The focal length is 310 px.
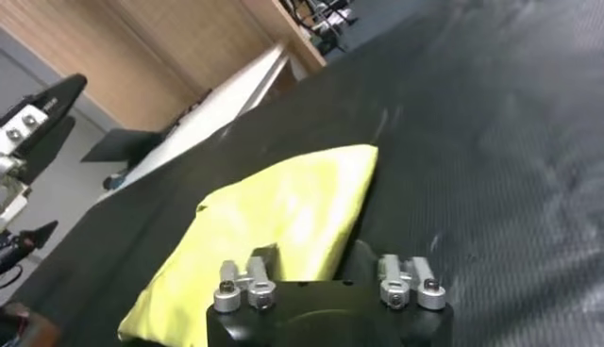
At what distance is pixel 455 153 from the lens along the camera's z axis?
22.2 cm

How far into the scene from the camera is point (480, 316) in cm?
14.8

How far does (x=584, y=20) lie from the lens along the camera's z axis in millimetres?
225

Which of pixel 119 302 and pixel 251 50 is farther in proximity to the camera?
pixel 251 50

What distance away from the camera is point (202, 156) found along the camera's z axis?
63.8cm

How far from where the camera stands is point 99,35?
179.7 cm

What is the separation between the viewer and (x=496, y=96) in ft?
0.761

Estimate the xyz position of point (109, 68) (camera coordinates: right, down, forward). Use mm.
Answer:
(-1165, -660, 1843)

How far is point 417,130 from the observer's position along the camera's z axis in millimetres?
265

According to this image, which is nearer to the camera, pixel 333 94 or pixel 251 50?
pixel 333 94

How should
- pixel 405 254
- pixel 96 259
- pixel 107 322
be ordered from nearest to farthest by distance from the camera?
pixel 405 254
pixel 107 322
pixel 96 259

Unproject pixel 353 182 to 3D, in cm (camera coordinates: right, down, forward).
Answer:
(3.9, 0.3, 24.0)

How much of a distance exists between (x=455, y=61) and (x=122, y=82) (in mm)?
2085

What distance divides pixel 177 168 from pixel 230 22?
1073 mm

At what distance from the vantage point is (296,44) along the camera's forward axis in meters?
1.223

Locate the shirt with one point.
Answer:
(284, 204)

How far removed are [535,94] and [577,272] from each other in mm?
130

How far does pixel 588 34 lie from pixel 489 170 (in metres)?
0.126
